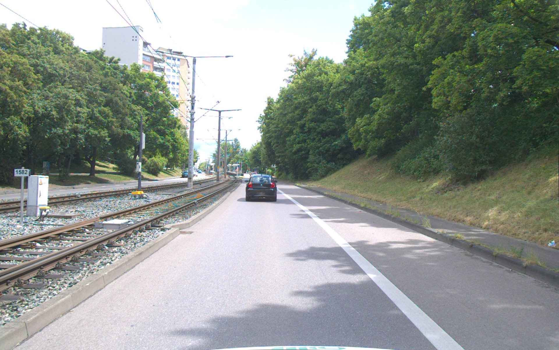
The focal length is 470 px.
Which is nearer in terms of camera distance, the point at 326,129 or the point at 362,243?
the point at 362,243

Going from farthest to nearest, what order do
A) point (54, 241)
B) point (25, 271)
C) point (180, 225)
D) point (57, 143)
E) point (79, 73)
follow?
point (79, 73) → point (57, 143) → point (180, 225) → point (54, 241) → point (25, 271)

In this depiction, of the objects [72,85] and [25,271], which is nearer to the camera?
[25,271]

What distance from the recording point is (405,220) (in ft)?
47.2

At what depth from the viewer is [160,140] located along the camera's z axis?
64458 millimetres

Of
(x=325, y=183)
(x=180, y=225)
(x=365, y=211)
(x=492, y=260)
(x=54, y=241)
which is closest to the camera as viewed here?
(x=492, y=260)

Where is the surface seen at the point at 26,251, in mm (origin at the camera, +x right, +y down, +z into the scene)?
(-4896, 1440, 8940)

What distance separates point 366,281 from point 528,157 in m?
12.8

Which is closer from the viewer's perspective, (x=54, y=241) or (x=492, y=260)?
(x=492, y=260)

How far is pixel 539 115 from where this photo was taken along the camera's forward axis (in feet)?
56.8

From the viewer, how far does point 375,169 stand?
130ft

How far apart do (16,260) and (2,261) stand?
0.20 meters

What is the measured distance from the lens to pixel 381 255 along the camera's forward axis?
907 centimetres

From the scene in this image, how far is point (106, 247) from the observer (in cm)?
938

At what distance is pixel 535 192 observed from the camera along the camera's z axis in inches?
526

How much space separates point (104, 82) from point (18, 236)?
125 ft

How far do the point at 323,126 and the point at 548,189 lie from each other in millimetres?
48628

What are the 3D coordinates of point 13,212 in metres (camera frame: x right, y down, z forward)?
(-9.12, 1.29, 15.83)

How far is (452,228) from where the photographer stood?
12218 mm

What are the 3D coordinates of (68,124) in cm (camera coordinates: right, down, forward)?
(-1522, -323, 3318)

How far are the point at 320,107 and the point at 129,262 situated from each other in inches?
2223

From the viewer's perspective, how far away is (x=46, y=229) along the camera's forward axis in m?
11.5

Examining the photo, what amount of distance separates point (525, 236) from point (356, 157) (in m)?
48.8
